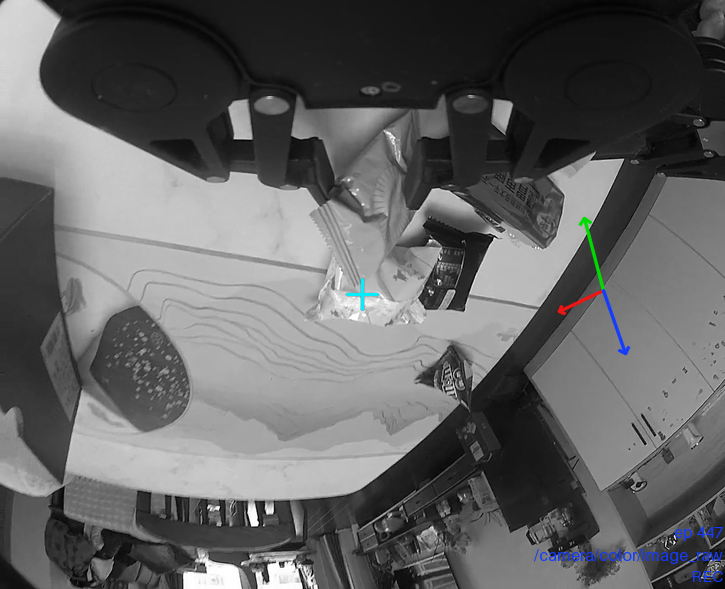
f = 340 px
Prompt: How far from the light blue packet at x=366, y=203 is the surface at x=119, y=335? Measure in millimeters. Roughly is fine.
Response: 217 mm.

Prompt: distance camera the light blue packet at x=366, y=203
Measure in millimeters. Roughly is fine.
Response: 135 mm.

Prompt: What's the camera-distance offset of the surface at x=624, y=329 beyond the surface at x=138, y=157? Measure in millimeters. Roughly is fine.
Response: 1237 mm.

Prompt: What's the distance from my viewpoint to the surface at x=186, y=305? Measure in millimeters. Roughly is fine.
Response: 209 mm.

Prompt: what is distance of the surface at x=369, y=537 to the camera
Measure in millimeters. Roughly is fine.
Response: 3189 mm.

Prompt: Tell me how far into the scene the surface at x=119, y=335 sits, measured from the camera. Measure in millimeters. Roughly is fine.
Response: 206 mm.

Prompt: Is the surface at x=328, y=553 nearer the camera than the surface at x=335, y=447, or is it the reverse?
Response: The surface at x=335, y=447.

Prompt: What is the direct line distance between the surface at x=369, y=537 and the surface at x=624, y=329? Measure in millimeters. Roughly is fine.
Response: 3607 mm.

